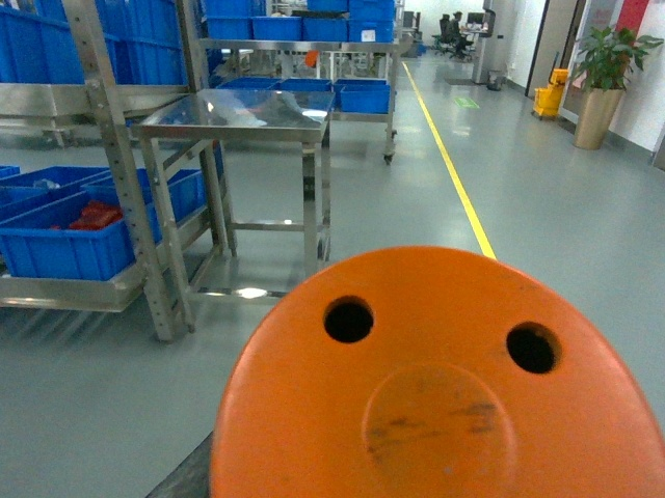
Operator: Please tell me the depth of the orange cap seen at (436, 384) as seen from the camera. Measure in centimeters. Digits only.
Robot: 7.2
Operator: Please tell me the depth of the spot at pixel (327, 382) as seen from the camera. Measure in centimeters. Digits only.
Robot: 7.3
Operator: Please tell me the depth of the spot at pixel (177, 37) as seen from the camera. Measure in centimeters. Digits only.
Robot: 161.7
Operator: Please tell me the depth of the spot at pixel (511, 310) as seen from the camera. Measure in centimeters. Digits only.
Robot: 8.0
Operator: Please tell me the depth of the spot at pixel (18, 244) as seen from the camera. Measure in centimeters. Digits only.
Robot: 122.6
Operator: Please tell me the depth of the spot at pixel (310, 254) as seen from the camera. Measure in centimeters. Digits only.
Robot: 137.9
